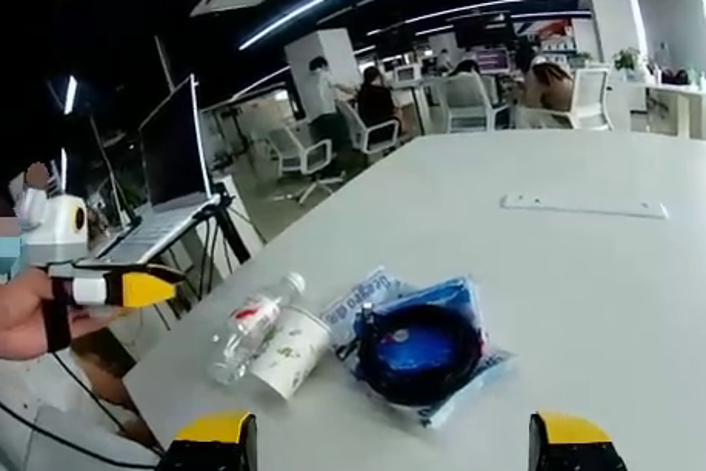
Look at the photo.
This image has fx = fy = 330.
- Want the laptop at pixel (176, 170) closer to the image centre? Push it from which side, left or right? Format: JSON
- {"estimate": "left"}
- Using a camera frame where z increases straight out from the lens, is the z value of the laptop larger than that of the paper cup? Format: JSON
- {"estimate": "yes"}
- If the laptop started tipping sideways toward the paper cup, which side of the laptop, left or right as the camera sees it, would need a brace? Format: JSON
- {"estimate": "right"}
